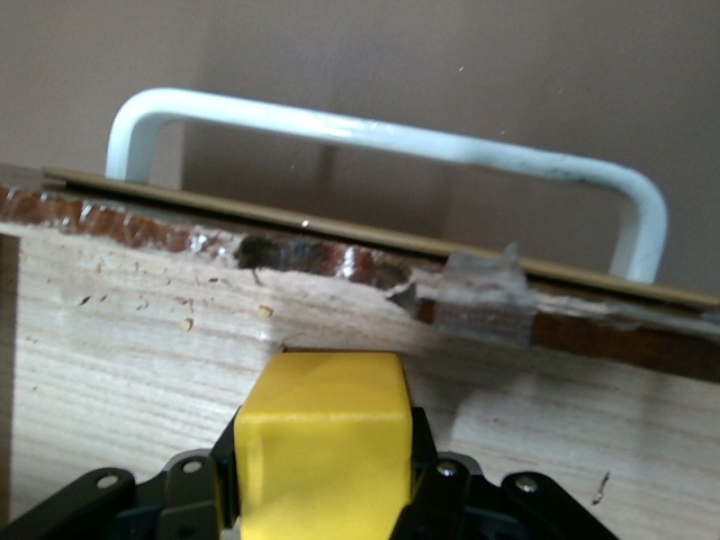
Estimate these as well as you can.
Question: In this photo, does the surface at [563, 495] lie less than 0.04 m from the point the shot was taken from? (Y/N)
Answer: N

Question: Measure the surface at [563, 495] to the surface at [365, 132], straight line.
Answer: about 0.106 m

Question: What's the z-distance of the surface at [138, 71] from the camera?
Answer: about 0.279 m

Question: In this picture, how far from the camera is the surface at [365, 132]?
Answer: about 0.124 m

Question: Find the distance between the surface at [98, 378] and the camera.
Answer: about 0.186 m

